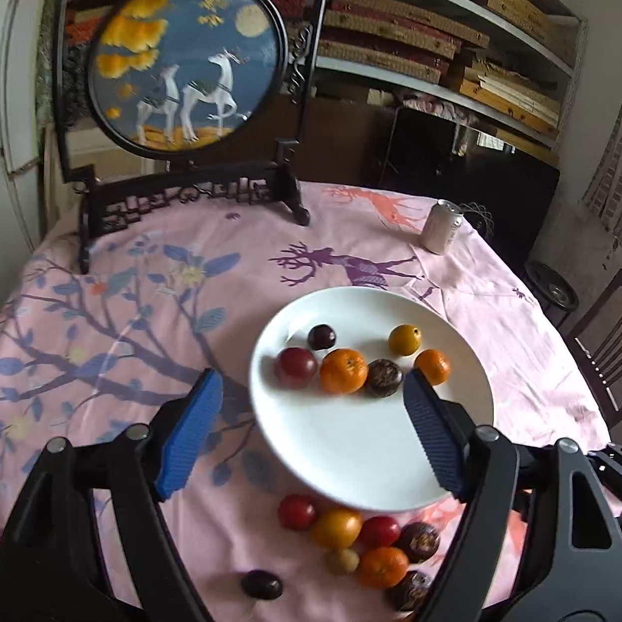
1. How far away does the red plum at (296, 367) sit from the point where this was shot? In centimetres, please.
approximately 26.5 centimetres
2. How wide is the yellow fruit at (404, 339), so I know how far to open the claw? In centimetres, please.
approximately 3.7 centimetres
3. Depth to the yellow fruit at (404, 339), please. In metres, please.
approximately 0.314 metres
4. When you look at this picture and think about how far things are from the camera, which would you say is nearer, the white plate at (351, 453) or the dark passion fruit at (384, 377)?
the white plate
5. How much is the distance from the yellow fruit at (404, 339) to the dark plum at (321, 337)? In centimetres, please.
approximately 9.1 centimetres
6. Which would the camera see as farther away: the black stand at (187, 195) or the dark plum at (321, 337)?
the black stand
